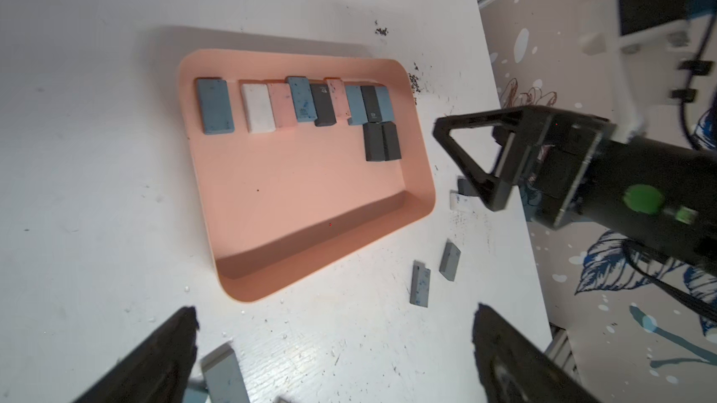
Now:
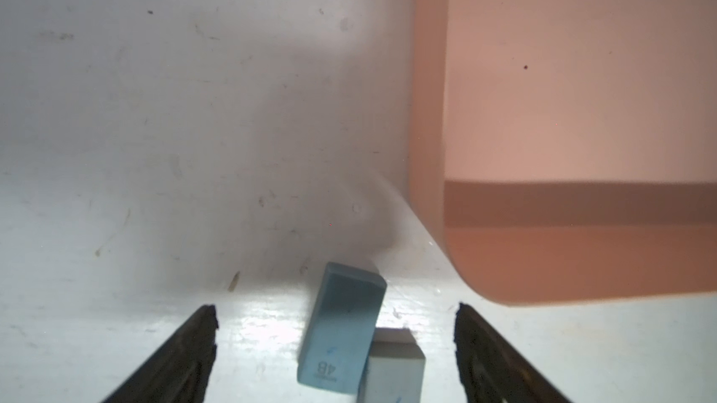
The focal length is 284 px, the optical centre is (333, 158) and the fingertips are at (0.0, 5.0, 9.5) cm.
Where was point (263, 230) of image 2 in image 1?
[131, 325]
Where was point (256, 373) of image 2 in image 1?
out of view
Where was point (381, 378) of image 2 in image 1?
[214, 377]
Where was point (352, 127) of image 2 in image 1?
[174, 248]
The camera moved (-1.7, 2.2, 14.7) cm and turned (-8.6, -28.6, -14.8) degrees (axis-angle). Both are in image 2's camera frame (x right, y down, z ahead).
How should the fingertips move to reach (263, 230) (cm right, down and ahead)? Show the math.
Same point in image 1: (131, 325)
Lens distortion: small, but non-square pixels can throw off triangulation
Depth ~ 11.5 cm
Right of the camera ~ -2.8 cm
Down from the camera ~ 2.7 cm
Offset = (right, down, depth) - fingertips = (-2.8, 2.7, 11.5) - (0.0, 5.0, 9.5) = (-2.8, -2.3, 2.0) cm
If I closed now, would that point be between the fingertips? no
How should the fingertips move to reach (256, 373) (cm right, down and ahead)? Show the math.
Same point in image 1: out of view, so can't triangulate
Depth ~ 11.9 cm
Right of the camera ~ -3.2 cm
Down from the camera ~ 8.5 cm
Offset = (right, down, depth) - fingertips = (-3.2, 8.5, 11.9) - (0.0, 5.0, 9.5) = (-3.2, 3.5, 2.4) cm
If I closed now, would that point be between the fingertips? no
